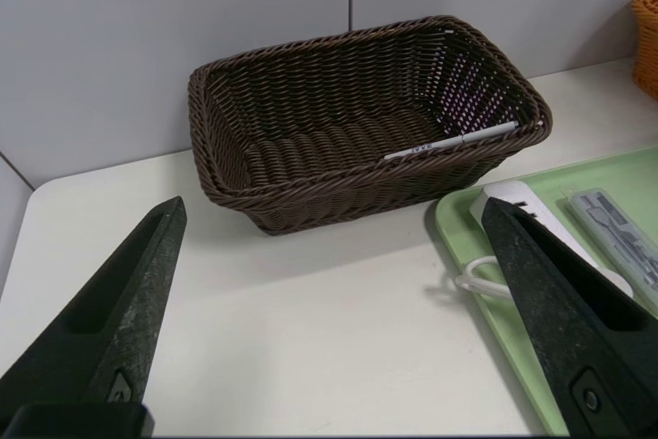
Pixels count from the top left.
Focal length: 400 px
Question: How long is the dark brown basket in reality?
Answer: about 29.9 cm

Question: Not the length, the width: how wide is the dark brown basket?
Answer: about 19.0 cm

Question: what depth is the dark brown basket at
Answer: about 45.6 cm

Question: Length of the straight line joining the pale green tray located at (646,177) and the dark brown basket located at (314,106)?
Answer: about 34.6 cm

